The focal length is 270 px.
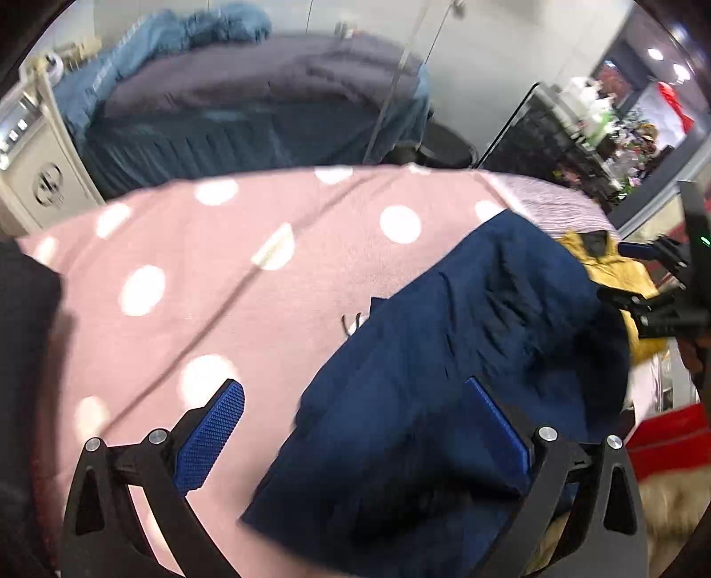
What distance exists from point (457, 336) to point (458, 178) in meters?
0.354

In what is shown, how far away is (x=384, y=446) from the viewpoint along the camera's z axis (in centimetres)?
21.3

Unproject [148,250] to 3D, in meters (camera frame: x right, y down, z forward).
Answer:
(-0.267, -0.065, 0.278)

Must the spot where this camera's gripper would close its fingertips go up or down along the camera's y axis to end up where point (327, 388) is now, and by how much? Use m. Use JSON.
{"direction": "down", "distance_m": 0.046}

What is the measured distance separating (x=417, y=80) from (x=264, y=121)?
1.485 feet

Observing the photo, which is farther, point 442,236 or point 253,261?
point 442,236

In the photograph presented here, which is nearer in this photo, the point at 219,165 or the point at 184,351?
the point at 184,351

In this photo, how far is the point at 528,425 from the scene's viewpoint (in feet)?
0.224

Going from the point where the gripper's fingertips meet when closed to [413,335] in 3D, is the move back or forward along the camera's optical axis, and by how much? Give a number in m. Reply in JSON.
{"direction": "forward", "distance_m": 0.140}

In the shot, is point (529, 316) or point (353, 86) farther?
point (353, 86)

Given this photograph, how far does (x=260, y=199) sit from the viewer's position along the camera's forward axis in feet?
1.148

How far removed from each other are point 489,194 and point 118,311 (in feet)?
2.118

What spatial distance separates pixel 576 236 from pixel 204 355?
28.57 inches

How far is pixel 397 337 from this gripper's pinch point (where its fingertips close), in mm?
141

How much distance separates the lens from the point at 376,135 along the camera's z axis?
692 millimetres

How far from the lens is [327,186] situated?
390 mm

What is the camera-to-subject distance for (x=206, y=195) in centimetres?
33.2

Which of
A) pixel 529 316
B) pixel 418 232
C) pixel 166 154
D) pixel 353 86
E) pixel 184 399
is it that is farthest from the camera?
pixel 166 154

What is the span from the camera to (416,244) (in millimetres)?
375

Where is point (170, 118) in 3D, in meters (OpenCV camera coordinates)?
(-0.593, -0.588, 0.585)

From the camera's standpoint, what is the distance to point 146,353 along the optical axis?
0.233 metres

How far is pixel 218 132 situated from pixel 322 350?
78.8 cm

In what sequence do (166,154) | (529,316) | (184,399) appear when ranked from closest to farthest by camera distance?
(184,399) → (529,316) → (166,154)

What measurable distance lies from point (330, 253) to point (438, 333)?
16.3cm

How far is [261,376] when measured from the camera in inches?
10.15

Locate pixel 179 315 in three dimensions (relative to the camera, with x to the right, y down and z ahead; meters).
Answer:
(-0.193, 0.016, 0.259)

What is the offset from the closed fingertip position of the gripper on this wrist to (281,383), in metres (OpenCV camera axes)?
(-0.074, 0.048, 0.130)
